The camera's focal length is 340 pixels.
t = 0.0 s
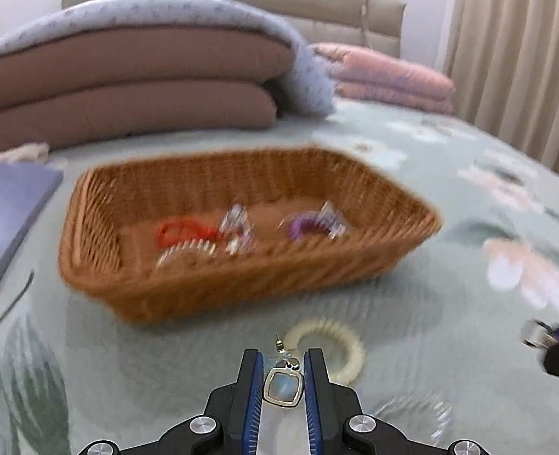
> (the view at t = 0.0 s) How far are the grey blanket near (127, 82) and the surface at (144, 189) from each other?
It's about 14.6 inches.
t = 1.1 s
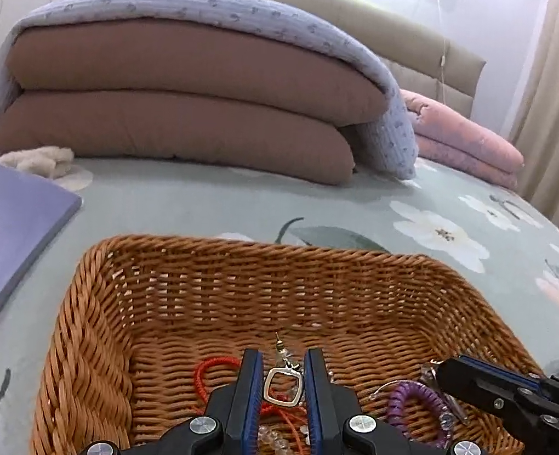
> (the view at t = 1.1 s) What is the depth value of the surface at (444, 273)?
About 10.4 inches.
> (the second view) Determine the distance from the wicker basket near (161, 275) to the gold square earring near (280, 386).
roughly 3.9 inches
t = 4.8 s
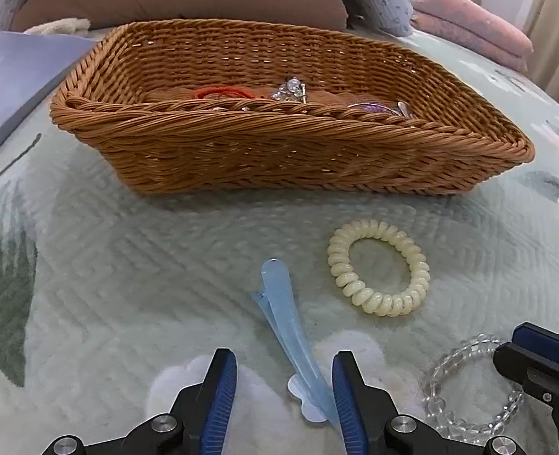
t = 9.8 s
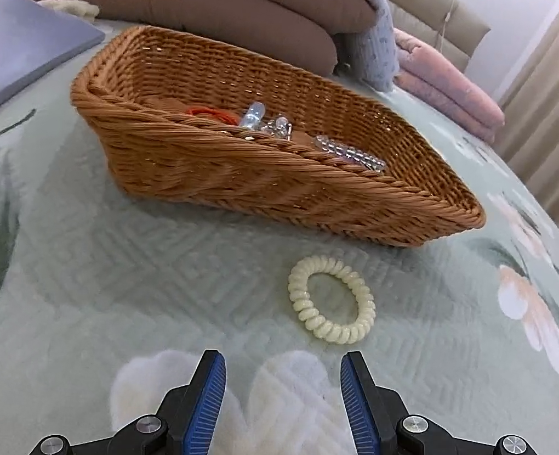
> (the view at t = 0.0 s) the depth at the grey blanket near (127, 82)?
About 21.6 inches.
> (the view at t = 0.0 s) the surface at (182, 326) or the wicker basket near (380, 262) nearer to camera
The surface at (182, 326) is closer to the camera.
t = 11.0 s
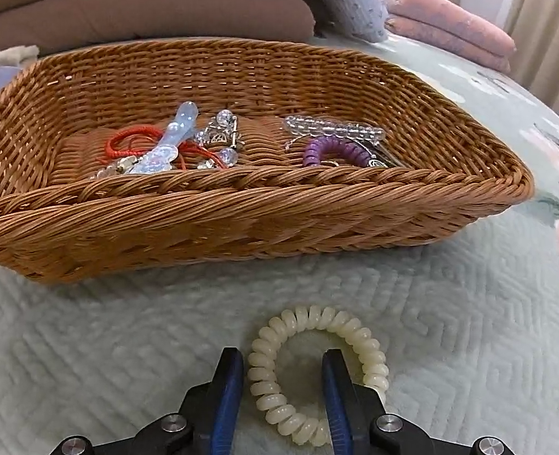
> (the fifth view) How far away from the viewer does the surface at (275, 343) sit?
Approximately 4.8 inches.
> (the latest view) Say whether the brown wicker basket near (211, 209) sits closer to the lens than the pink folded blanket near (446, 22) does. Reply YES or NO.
YES.
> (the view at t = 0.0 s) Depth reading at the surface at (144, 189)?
Close to 12.3 inches.
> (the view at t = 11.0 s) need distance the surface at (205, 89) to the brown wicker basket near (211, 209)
Just about 6.9 inches.
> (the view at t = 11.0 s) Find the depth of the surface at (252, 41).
8.8 inches, roughly.
